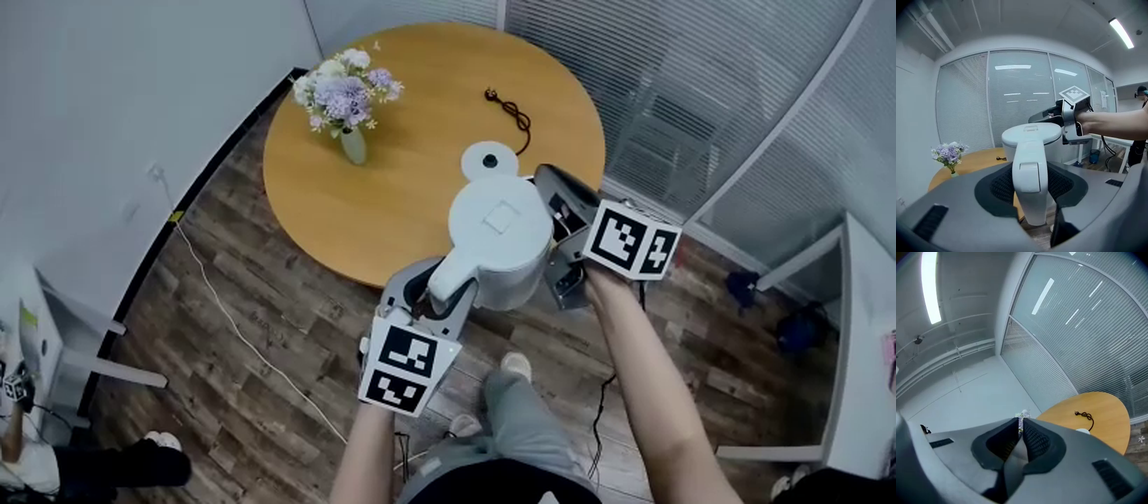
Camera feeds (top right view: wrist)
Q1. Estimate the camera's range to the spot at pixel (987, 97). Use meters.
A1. 1.00m

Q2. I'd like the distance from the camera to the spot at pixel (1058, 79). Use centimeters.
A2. 110cm

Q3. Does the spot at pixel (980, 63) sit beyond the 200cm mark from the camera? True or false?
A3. False

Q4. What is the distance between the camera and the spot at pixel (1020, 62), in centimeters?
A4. 100cm

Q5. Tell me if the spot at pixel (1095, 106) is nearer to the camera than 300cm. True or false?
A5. True

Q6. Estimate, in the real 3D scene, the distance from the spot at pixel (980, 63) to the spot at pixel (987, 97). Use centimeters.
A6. 62cm

